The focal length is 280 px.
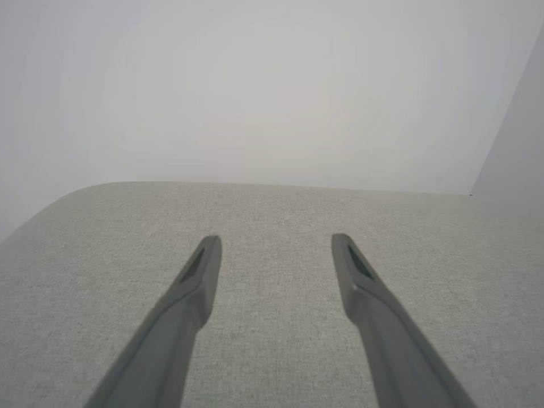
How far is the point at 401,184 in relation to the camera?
713mm

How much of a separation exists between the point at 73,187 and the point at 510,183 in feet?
3.727

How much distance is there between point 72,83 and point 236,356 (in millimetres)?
659

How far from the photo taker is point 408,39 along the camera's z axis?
0.547 metres

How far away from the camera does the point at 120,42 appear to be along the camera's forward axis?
0.549 m

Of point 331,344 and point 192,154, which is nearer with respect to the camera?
point 331,344

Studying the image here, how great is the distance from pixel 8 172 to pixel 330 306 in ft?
2.758

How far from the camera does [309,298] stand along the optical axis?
0.851ft

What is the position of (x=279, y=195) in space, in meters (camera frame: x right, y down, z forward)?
(0.012, -0.014, 0.451)

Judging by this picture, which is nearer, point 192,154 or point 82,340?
point 82,340

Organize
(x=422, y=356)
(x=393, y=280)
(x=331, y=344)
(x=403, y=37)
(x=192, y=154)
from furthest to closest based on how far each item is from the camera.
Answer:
1. (x=192, y=154)
2. (x=403, y=37)
3. (x=393, y=280)
4. (x=331, y=344)
5. (x=422, y=356)

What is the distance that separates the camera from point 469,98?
60.6 centimetres

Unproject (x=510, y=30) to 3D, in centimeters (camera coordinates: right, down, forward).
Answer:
(50.4, -36.6, 53.5)

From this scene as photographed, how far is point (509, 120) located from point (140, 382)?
85.6 centimetres

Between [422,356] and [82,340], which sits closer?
[422,356]

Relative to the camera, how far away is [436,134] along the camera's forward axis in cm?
64.7

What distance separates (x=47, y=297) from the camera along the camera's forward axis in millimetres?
263

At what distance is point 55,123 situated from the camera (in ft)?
2.050

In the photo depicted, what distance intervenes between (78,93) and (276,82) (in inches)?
16.93

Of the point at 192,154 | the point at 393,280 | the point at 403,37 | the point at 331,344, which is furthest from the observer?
the point at 192,154

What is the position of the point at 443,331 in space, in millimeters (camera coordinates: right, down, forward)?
(147, 110, 234)

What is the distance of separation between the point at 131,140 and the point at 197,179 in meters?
0.172

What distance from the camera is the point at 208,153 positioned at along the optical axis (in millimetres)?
666
